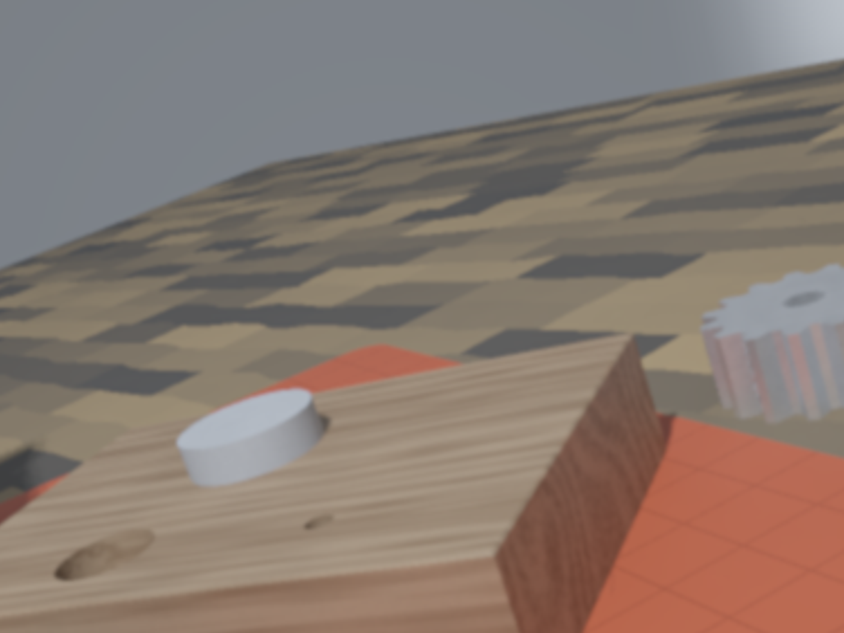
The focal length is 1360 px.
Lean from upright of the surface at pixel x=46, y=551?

~90°

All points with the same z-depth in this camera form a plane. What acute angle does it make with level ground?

~77°

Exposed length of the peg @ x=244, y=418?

~0.01 m

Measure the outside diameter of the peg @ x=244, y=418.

~0.03 m

